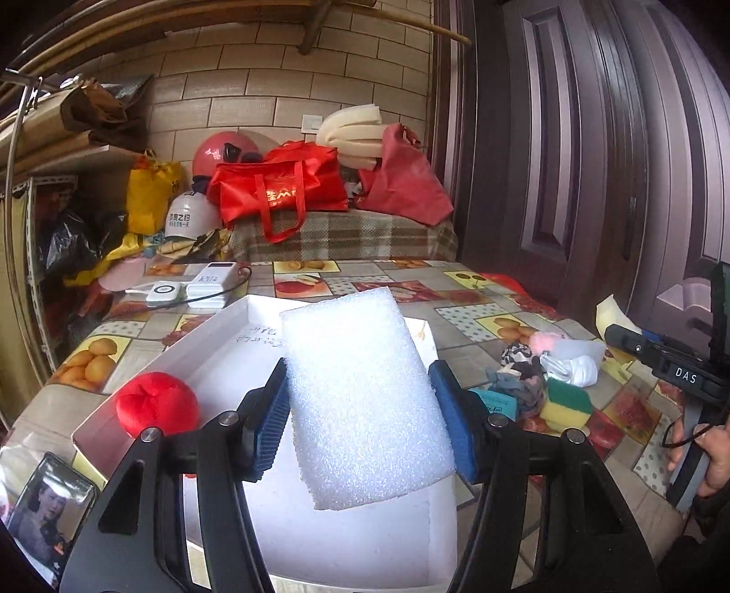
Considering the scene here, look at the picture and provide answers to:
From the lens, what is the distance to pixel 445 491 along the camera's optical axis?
0.450 ft

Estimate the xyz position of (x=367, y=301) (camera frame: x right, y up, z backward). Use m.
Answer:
(0.003, -0.001, -0.123)

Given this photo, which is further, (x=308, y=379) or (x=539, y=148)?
(x=539, y=148)

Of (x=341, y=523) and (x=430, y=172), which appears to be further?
(x=430, y=172)

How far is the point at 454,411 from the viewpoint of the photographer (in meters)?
0.08

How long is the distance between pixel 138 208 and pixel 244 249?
41.0cm

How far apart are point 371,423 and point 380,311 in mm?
48

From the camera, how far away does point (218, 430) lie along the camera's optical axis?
0.07 metres

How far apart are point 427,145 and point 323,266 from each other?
2.633ft

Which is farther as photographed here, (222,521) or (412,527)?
(412,527)

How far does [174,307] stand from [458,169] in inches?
38.78

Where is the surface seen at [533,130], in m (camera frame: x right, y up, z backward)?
(0.617, 0.602, -0.733)

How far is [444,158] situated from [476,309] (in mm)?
731

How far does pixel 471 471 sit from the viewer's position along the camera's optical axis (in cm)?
6.2

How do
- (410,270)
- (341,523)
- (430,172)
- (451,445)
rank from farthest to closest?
1. (430,172)
2. (410,270)
3. (341,523)
4. (451,445)

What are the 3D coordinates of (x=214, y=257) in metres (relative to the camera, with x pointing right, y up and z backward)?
(-0.454, 0.129, -0.781)

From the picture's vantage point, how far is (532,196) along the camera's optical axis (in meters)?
0.80

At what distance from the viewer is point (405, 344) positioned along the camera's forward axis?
0.358 ft

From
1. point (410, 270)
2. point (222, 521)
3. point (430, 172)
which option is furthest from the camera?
point (430, 172)

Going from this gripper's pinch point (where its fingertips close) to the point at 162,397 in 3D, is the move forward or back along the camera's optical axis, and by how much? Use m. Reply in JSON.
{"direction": "forward", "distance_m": 0.022}

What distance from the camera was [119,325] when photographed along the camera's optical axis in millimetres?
297

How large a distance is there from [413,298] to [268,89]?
1017 millimetres

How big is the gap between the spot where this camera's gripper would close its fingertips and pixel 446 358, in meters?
0.24

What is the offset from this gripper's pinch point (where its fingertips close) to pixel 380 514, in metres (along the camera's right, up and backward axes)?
(0.013, -0.105, -0.012)

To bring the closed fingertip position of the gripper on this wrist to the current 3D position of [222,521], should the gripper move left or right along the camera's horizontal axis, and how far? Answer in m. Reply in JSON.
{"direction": "left", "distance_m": 0.028}

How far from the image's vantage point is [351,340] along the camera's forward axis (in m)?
0.11

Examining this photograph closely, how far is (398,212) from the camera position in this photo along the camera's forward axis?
849 millimetres
